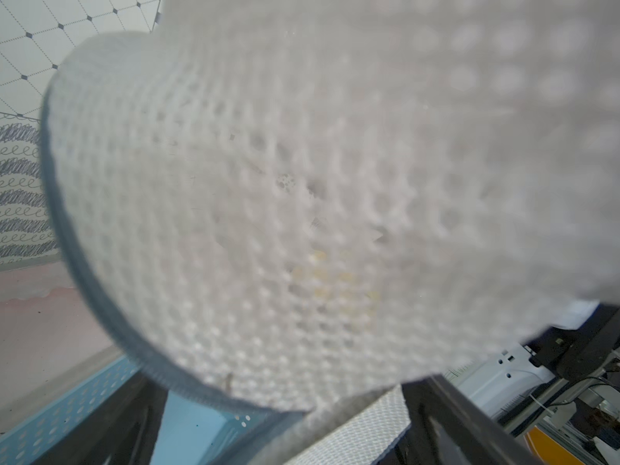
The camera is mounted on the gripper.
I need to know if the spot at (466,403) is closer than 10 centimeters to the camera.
yes
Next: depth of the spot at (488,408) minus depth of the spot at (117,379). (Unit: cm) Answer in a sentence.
It's 8.0 centimeters farther away.
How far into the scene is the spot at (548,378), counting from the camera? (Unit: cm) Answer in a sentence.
I'd estimate 40.4 centimeters.
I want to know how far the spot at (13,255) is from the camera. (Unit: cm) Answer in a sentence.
That's 45.2 centimeters.
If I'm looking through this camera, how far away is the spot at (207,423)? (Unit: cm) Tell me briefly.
About 42.0 centimeters.
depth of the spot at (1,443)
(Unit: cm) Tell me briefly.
Close to 22.8 centimeters.
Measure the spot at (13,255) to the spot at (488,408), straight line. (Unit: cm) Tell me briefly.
About 86.9 centimeters, straight-line.
